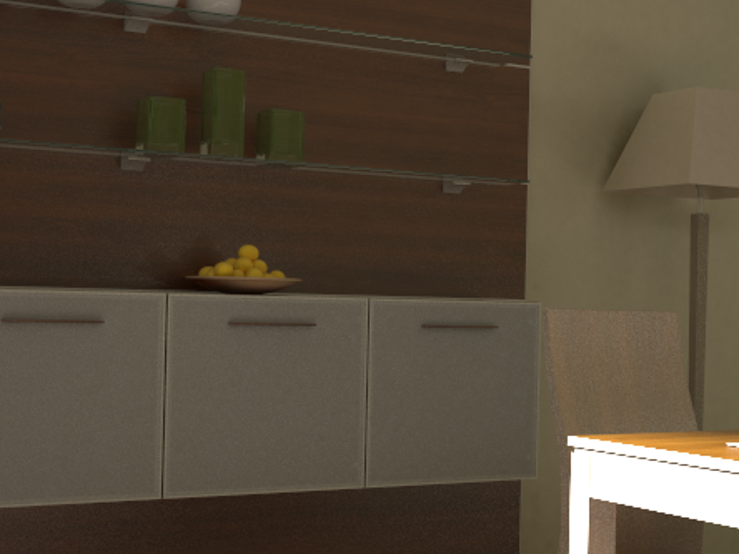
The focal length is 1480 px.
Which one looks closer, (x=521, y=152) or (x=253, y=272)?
(x=253, y=272)

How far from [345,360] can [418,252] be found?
642 mm

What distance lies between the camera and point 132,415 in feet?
13.5

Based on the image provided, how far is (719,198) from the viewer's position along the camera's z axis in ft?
17.6

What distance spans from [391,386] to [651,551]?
1501 mm

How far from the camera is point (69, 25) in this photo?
4403mm

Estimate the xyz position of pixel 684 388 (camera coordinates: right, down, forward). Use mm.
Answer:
(695, 247, 3205)

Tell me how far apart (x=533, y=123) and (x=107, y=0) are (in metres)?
1.62

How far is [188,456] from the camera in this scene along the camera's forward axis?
419 centimetres

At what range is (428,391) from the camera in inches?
178

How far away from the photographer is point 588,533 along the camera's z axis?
2554 millimetres

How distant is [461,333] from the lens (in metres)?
4.58

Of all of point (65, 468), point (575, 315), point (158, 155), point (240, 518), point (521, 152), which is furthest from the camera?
point (521, 152)

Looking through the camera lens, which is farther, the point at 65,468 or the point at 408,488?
the point at 408,488

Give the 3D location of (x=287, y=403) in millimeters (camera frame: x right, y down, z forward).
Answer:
(-234, 366, 4322)

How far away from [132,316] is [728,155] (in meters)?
2.06

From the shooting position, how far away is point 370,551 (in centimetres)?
482

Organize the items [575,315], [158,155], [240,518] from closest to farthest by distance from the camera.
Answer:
[575,315], [158,155], [240,518]

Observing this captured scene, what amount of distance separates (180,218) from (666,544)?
2014 mm

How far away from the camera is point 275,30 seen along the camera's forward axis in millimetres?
4521

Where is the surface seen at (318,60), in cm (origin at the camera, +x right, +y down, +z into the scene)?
(-16, -69, 475)

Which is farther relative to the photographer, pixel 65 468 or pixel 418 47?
pixel 418 47

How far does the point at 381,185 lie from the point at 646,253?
44.5 inches
